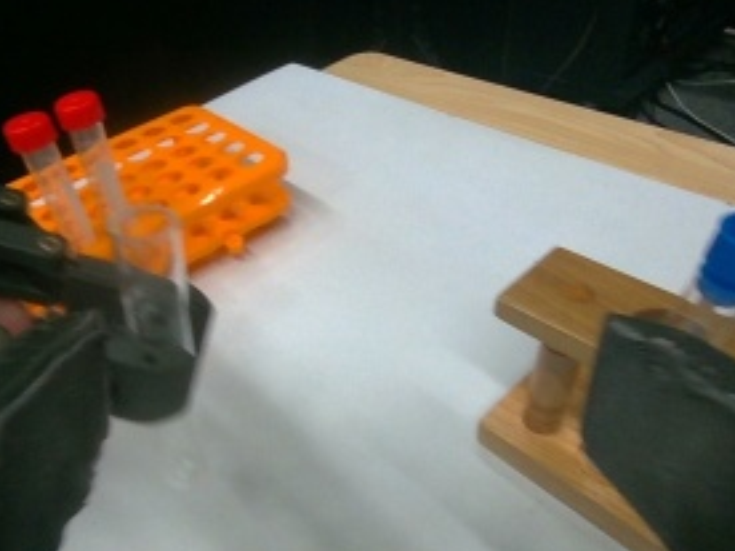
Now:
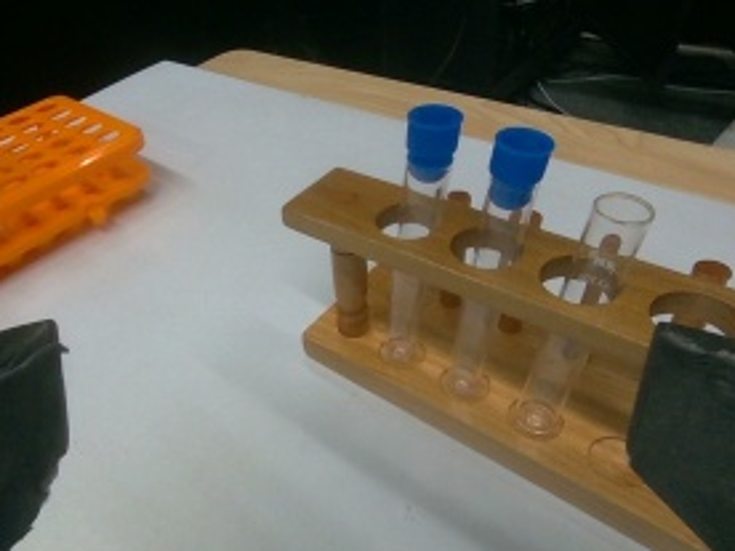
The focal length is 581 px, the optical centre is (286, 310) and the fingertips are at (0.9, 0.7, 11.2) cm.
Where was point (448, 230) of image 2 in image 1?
[734, 356]
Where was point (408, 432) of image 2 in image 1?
out of view
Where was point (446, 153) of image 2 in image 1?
out of view
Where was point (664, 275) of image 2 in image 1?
out of view
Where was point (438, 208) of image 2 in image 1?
[724, 331]
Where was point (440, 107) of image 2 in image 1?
out of view
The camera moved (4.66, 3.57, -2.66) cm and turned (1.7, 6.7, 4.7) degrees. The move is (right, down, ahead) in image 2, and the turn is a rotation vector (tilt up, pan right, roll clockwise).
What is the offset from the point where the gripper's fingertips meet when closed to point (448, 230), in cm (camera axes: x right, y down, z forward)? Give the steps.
Match in image 1: (734, 356)
Lens distortion: small
Without the rotation = (734, 356) rotated by (-1.7, -6.7, -4.7) degrees = (638, 338)
Parallax in x = 638 - 448 = 190 px
Pixels from centre = 638 - 286 = 352 px
Depth = (focal length × move right - pixels from centre × move ahead) / parallax = (581 × 4.66 - 352 × (-2.66)) / 190 = (2707.46 - (-936.32)) / 190 = 3643.78 / 190 = 19.2 cm
Right of the camera = (x - centre x) × depth / focal length = (448 - 286) × 19.2 / 581 = 5.4 cm
Down from the camera = (y - centre y) × depth / focal length = (230 - 310) × 19.2 / 581 = -2.6 cm
Offset = (right, down, depth) - fingertips = (5.4, -2.6, 19.2) - (0.9, 0.7, 11.2) = (4.5, -3.3, 8.0) cm
Is that point where the fingertips would close? no
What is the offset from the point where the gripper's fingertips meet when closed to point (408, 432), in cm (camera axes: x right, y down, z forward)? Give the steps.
Match in image 1: out of view, so can't triangulate
Estimated depth ≈ 24.0 cm
Right of the camera = (x - centre x) × depth / focal length = (408 - 286) × 24.0 / 581 = 5.0 cm
Down from the camera = (y - centre y) × depth / focal length = (432 - 310) × 24.0 / 581 = 5.0 cm
Offset = (right, down, depth) - fingertips = (5.0, 5.0, 24.0) - (0.9, 0.7, 11.2) = (4.1, 4.3, 12.8) cm
Is that point where the fingertips would close? no
